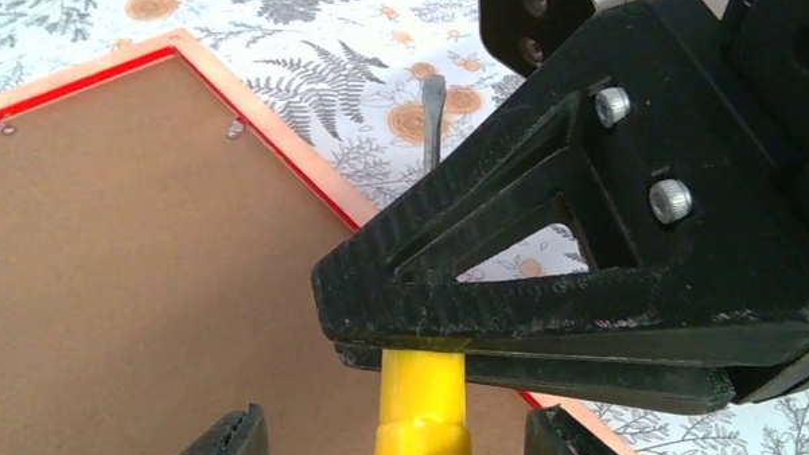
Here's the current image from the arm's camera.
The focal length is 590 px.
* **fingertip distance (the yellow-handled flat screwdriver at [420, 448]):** 4 millimetres
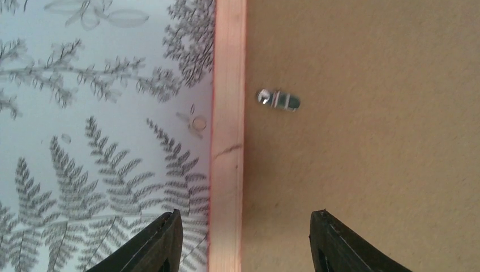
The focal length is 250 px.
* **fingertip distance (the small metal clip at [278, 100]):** 66 millimetres
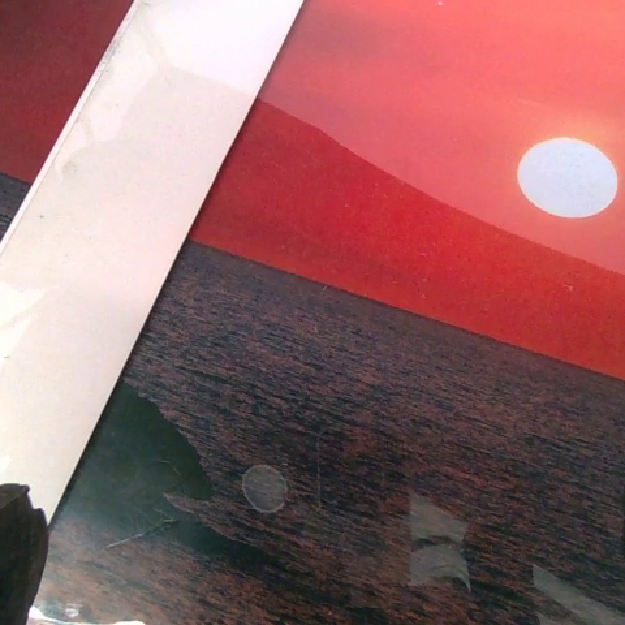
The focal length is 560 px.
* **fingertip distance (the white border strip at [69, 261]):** 107 millimetres
